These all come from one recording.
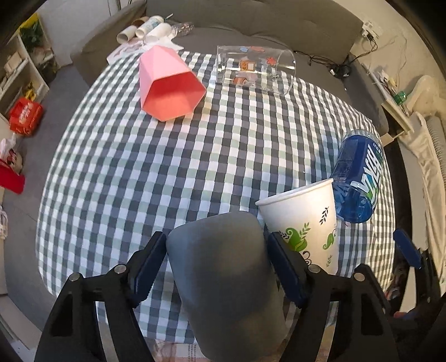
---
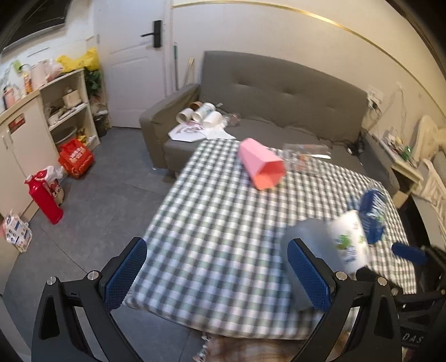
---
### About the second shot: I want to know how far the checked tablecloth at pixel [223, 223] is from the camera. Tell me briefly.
It's about 9.9 inches away.

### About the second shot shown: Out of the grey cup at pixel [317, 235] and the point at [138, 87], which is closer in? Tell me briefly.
It's the grey cup at pixel [317, 235].

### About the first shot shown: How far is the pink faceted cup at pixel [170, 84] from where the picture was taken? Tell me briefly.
Approximately 5.4 inches.

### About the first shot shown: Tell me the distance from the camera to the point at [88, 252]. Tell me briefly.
Roughly 5.1 inches from the viewpoint.

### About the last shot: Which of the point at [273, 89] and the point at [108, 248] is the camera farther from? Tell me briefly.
The point at [273, 89].

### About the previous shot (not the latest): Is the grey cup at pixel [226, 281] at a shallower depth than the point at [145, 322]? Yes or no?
yes

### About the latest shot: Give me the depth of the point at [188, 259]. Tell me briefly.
About 8.2 inches.

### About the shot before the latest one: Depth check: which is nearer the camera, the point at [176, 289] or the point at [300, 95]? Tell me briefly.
I'd say the point at [176, 289].

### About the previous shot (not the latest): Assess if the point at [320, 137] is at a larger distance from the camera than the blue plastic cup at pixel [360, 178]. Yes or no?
yes

